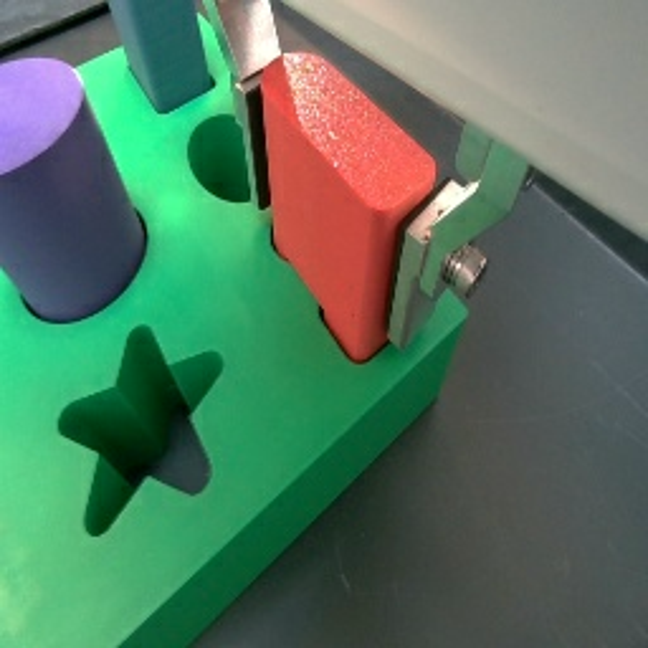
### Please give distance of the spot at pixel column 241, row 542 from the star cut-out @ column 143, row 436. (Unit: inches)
2.6

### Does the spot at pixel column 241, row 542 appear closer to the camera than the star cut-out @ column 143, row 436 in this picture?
yes

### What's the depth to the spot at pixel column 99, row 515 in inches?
5.0

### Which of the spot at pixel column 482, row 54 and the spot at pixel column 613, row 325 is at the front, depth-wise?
spot at pixel column 482, row 54

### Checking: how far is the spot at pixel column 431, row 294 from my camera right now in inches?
4.5

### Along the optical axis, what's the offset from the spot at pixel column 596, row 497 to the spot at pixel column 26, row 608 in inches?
-2.3

